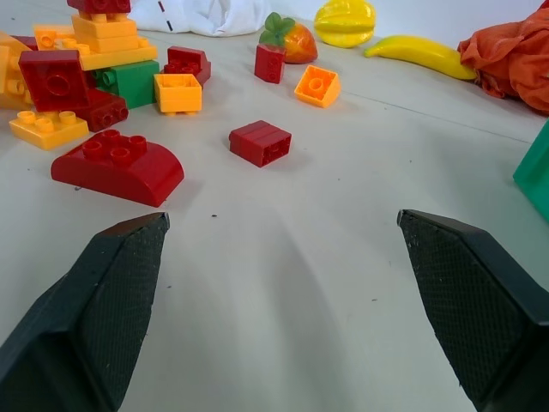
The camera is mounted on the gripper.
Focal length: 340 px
the depth at the green block at (132, 83)? -> 254 mm
how far away is the point at (51, 310) from the point at (312, 88) -> 310 mm
At what distance from the camera does the point at (312, 88) appear? -> 328 mm
Give me the range from the camera to the point at (337, 214). -> 190 mm
depth check: the point at (72, 46) beyond the point at (51, 310)? -> yes
Which one is deeper in the image, the point at (244, 63) or the point at (492, 324)? -> the point at (244, 63)
Please report the distance between the lens and the point at (500, 77). -> 424 mm
how far away is the green block at (132, 83) from the point at (244, 63) -> 191 mm
